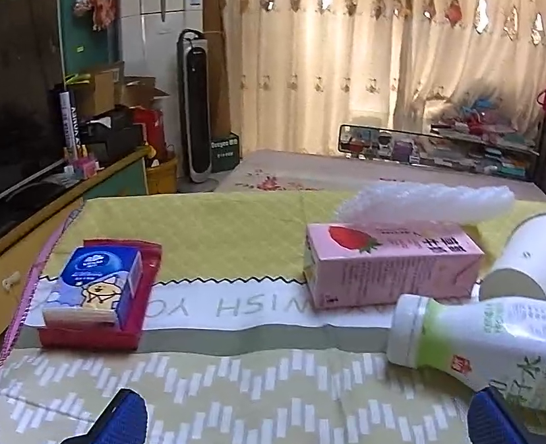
Guess how far the point at 74,270 is from the lens. No need to be exact. Spell it out. twenty-five centimetres
In the actual world, the point at 423,135 is how far from the point at 527,274? No need to be exact. Spell it out. two hundred forty-three centimetres
I want to know how far the point at 159,133 is from the camera. No need to be exact. Spell it out. two hundred twenty-six centimetres
From the camera, how far is the point at 423,135? No need to be exact. Spell it out. two hundred forty-one centimetres
